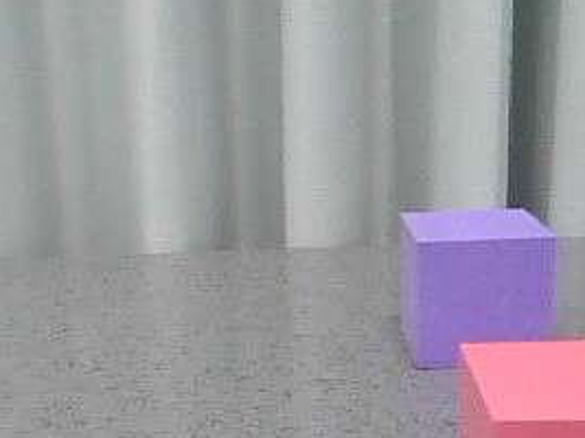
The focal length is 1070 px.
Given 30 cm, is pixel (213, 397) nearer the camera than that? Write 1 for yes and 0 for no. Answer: 0
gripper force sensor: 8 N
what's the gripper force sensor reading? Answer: 8 N
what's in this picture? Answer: a couple of plain coloured blocks sit on a grey speckled surface with a pale curtain behind it.
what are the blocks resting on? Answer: they're on a grey speckled surface.
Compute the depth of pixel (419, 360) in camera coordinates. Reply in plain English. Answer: Pixel (419, 360) appears at a camera distance of 48.6 cm.
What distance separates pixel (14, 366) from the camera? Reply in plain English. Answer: Seen from the camera, pixel (14, 366) lies at a depth of 50.5 cm.
